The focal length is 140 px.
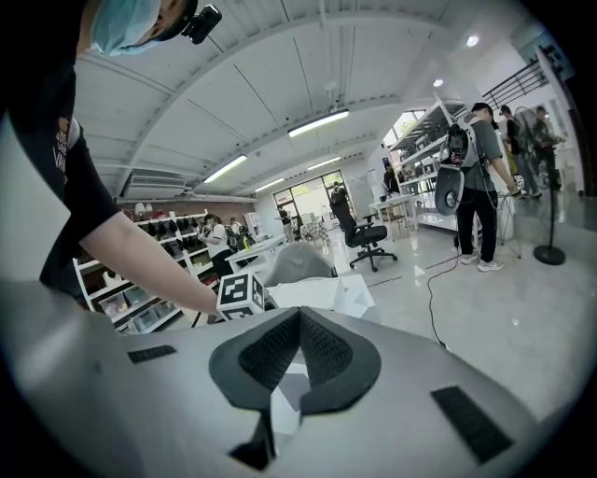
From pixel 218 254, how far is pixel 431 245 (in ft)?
10.783

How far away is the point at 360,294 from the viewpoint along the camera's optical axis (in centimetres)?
43.2

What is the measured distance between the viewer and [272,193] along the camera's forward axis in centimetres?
461.4

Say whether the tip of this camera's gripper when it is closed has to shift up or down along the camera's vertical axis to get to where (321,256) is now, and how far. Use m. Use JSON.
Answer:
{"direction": "down", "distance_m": 0.074}

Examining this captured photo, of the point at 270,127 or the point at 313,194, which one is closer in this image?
the point at 270,127

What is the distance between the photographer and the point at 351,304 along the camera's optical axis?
405 mm

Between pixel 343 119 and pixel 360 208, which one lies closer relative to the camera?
pixel 343 119

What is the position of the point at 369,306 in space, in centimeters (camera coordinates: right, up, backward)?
(20.1, -19.9, -35.8)

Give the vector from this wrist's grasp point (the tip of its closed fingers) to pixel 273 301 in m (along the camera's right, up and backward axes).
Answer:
(-0.061, -0.113, -0.240)

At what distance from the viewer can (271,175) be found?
14.486ft

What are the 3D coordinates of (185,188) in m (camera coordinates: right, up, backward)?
(-2.762, 1.191, -2.739)

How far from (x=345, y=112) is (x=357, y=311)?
2.980 metres

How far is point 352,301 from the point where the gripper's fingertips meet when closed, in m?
0.391

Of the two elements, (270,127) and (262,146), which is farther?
(262,146)

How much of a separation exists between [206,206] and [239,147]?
85.71 inches

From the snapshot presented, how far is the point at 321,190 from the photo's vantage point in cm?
460.7

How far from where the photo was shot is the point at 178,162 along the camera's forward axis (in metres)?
2.164

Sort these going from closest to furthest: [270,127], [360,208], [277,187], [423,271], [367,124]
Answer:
[423,271] < [270,127] < [367,124] < [277,187] < [360,208]

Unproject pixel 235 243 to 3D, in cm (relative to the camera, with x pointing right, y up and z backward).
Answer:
(-110.1, -9.6, -228.3)

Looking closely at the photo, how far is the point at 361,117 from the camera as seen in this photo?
265.2 centimetres

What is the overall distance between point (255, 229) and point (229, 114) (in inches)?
128.96

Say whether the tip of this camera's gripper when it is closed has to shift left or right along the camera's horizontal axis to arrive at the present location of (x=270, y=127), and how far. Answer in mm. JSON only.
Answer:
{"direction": "left", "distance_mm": 594}

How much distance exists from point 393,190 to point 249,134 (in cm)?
370.3

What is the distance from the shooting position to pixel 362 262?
6.821ft

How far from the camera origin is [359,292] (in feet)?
1.448

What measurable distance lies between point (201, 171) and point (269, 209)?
2.367 metres

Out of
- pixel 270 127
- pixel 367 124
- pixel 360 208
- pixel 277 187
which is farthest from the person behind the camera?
pixel 360 208
